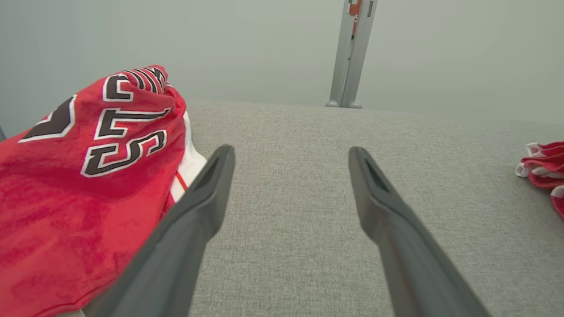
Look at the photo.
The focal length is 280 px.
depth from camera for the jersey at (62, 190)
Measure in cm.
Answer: 19.7 centimeters
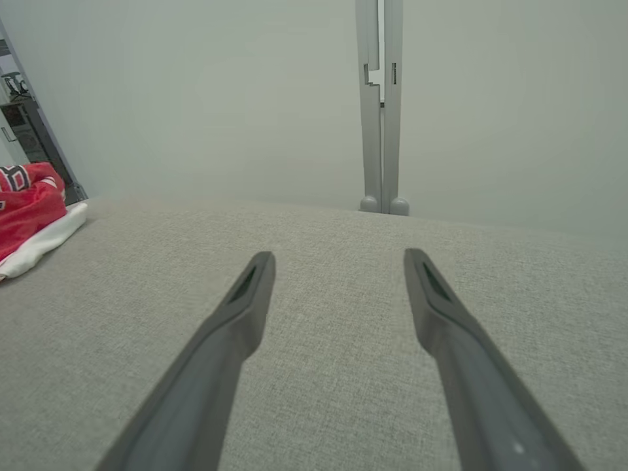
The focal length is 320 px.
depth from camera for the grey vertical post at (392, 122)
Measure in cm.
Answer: 61.3 centimeters
